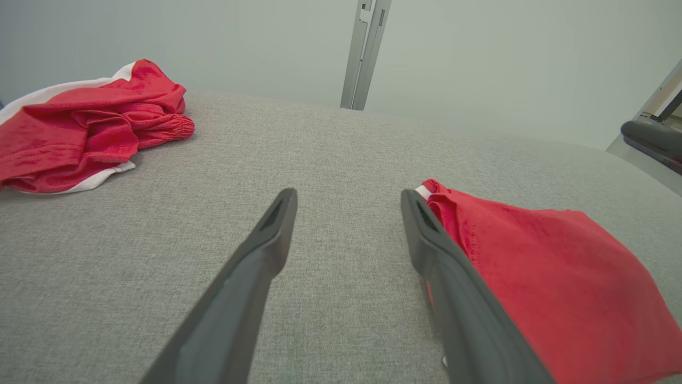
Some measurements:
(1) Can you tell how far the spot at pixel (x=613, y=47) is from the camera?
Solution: 68.2 centimeters.
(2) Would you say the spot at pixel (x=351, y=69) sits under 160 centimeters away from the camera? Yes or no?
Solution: Yes.
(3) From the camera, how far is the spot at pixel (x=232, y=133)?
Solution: 31.1 centimeters.
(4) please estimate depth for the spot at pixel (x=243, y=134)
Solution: 31.3 centimeters.
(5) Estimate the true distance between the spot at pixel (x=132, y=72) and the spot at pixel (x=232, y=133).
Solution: 15.5 centimeters.
